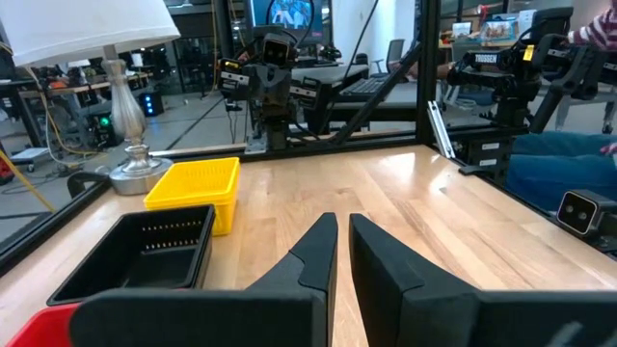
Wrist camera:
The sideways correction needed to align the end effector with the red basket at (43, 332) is 20.7cm to the left.
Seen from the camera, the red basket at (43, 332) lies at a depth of 22.7cm.
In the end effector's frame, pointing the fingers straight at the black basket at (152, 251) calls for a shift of 21.3cm to the left and 17.0cm down.
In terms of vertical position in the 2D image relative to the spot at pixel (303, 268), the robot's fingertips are further up.
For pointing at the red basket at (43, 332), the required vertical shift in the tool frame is down.
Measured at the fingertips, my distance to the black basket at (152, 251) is 36.5cm.
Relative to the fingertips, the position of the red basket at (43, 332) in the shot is lower.
